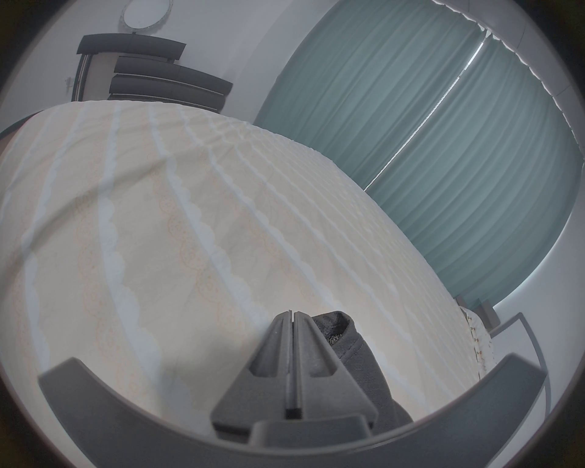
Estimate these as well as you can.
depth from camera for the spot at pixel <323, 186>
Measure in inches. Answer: Approximately 17.7 in.
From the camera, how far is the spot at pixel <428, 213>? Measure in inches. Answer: The depth is 40.6 in.
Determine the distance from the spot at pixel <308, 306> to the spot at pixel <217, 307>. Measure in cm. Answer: Roughly 8.4 cm.
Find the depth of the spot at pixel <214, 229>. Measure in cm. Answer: It's roughly 14.1 cm from the lens.
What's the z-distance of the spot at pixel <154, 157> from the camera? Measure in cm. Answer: 14.5 cm.
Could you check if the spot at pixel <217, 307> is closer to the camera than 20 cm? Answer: Yep
